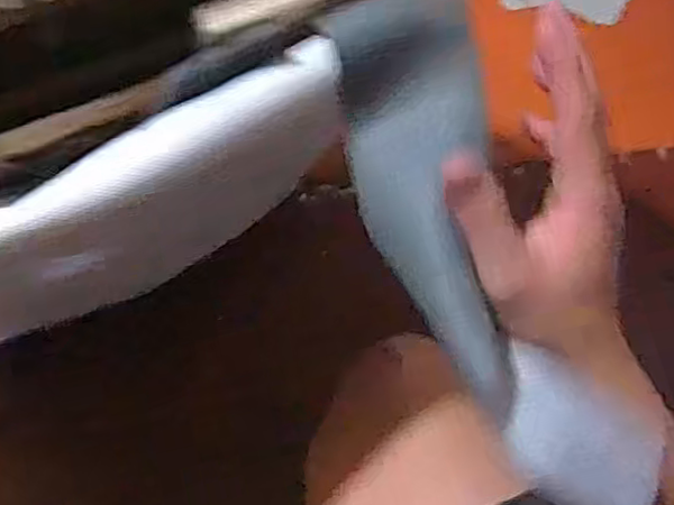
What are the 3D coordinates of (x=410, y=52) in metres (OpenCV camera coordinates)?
(0.035, -0.097, 0.349)

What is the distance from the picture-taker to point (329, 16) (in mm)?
351

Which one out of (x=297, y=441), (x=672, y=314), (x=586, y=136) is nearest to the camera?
(x=586, y=136)

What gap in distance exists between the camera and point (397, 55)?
350 millimetres

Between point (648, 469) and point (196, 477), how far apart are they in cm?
53.7

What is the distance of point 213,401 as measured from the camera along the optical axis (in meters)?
0.778

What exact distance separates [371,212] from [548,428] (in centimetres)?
13.1

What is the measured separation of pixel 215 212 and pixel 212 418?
0.718 ft

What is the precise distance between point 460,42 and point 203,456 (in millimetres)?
560

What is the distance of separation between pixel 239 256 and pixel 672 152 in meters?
0.570

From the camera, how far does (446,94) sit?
13.84 inches

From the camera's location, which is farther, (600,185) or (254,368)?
(254,368)

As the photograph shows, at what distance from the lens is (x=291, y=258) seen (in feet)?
2.503

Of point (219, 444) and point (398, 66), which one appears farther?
point (219, 444)

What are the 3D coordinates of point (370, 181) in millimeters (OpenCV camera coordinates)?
(16, -36, 362)

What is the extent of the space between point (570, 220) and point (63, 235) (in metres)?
0.550

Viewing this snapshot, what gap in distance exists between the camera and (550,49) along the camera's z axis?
1.082 feet

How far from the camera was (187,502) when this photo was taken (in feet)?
2.493

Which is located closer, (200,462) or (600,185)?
(600,185)

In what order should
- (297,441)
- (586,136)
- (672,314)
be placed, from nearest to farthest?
1. (586,136)
2. (297,441)
3. (672,314)

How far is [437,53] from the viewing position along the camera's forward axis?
1.145 feet

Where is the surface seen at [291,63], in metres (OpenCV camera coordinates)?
(-0.022, -0.092, 0.349)

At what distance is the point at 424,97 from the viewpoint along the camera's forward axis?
0.349 m
